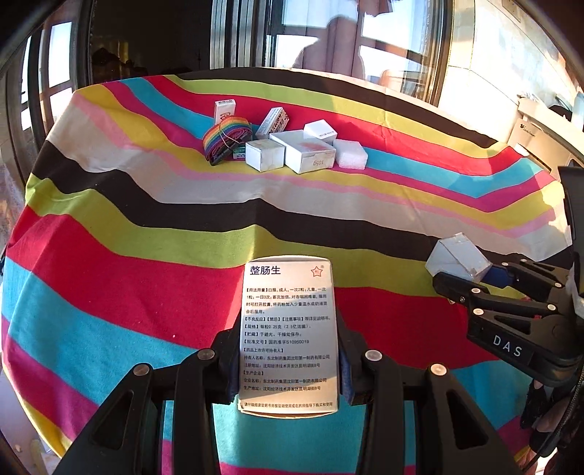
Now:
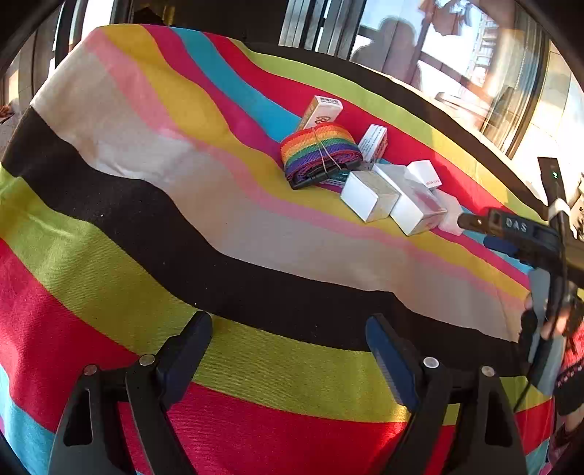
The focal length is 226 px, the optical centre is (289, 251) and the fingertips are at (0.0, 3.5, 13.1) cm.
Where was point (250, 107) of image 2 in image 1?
[182, 121]
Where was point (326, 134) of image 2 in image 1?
[225, 124]
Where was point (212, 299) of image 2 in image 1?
[149, 220]
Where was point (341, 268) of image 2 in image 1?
[230, 195]
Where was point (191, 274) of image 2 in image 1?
[140, 211]
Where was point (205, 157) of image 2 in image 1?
[150, 155]
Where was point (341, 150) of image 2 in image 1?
[233, 130]
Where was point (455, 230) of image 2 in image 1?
[358, 166]
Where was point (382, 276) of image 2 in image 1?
[256, 193]
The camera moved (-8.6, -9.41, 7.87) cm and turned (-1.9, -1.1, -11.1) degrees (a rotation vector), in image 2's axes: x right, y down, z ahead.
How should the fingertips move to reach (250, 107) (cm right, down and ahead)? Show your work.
In image 1: (182, 121)
Lens distortion: too large to triangulate
Depth by eye ≈ 23.3 cm
Right of the camera ≈ -4.7 cm
Down from the camera ≈ -17.6 cm
Offset = (right, down, depth) − fingertips = (-4.7, -17.6, 23.3) − (0.0, 3.5, 13.1) = (-4.7, -21.1, 10.2) cm
Would the fingertips close on that exact spot? no
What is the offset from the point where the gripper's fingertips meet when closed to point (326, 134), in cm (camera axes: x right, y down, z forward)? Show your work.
In image 1: (225, 124)
Lens distortion: too large to triangulate
Depth by eye ≈ 19.9 cm
Right of the camera ≈ 3.6 cm
Down from the camera ≈ -11.5 cm
Offset = (right, down, depth) − fingertips = (3.6, -11.5, 19.9) − (0.0, 3.5, 13.1) = (3.6, -15.0, 6.8) cm
Would the fingertips close on that exact spot? no
